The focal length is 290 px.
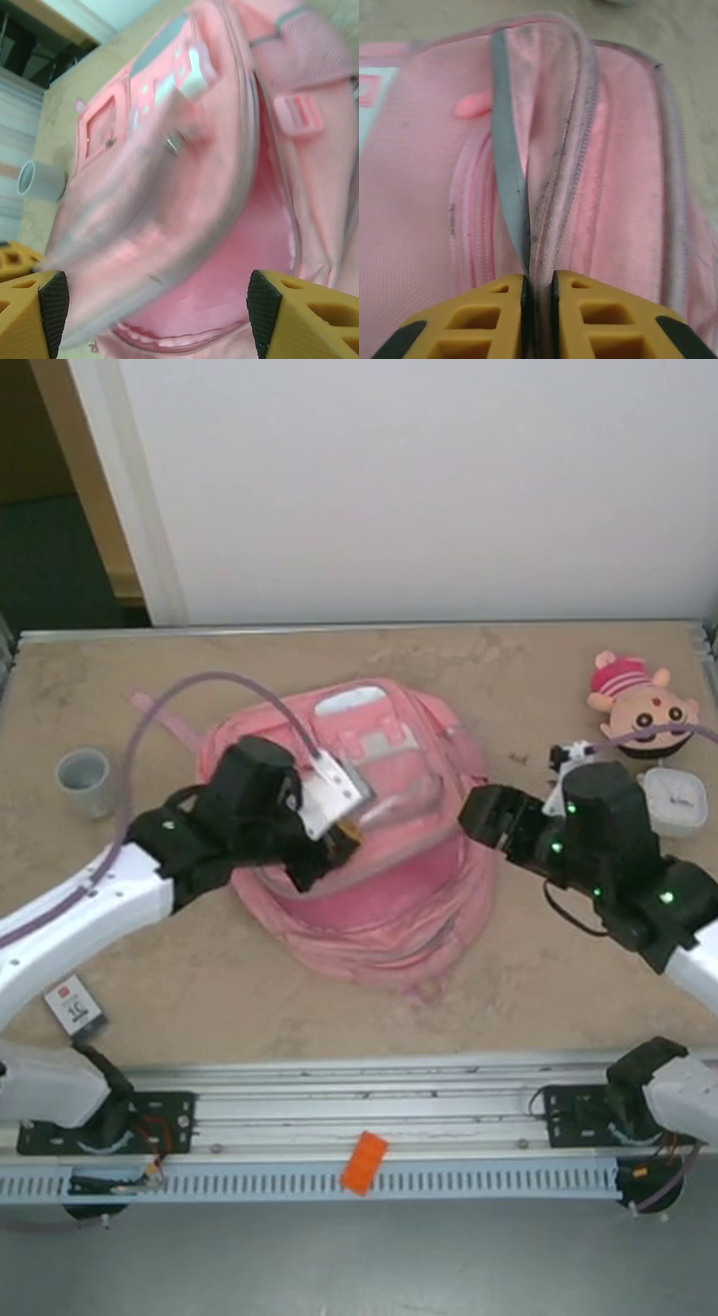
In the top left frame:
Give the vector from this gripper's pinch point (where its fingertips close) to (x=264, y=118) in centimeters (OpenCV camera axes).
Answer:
(7.0, -8.3, 13.5)

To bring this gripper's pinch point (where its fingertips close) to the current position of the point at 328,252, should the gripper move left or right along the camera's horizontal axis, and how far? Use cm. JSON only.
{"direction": "right", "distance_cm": 10.5}

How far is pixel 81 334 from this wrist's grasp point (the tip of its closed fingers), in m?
0.114

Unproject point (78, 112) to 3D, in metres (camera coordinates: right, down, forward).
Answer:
(-0.236, -0.156, 0.664)

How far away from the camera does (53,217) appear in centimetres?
60.8

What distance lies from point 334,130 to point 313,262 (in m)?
0.100

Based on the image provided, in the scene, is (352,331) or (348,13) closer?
(352,331)

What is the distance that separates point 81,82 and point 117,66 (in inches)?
5.74

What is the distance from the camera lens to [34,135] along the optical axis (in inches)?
32.89

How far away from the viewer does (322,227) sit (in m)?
0.207

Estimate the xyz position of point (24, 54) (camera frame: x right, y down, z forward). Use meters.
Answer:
(-1.384, -1.118, 2.507)

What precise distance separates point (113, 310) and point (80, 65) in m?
0.703

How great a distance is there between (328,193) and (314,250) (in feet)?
0.139

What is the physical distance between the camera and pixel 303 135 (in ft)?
0.745

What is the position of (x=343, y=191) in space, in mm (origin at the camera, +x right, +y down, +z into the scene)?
(116, 9, 214)

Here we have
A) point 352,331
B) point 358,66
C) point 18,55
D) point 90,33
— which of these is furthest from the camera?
point 18,55

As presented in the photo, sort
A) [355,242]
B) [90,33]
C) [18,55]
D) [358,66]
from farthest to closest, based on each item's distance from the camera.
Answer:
[18,55]
[90,33]
[358,66]
[355,242]

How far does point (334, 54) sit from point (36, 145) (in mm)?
748

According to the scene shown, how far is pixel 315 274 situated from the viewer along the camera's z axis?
20.0 cm

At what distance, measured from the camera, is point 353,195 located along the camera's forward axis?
0.221 metres

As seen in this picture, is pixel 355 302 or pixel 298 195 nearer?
pixel 355 302

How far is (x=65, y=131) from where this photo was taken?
68.2cm

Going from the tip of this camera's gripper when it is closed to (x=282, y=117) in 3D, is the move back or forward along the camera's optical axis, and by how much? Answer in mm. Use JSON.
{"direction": "forward", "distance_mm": 135}

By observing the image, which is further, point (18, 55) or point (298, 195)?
point (18, 55)

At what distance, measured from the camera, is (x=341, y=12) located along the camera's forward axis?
0.324m

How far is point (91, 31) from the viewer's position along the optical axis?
27.79 inches
